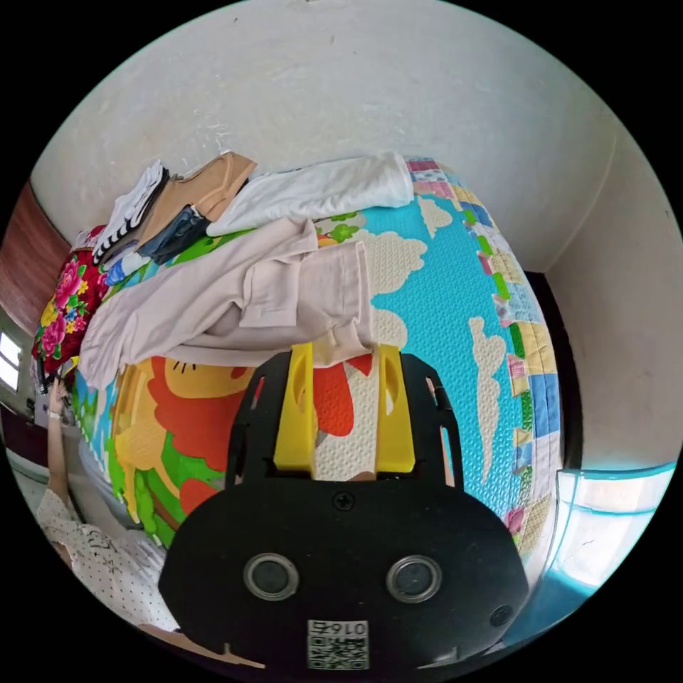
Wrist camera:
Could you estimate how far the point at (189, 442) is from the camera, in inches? Approximately 9.9 in.
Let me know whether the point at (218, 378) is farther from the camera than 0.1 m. yes
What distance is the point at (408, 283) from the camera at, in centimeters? The camera is 30.4 cm from the point at (408, 283).
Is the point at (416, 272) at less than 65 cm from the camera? yes
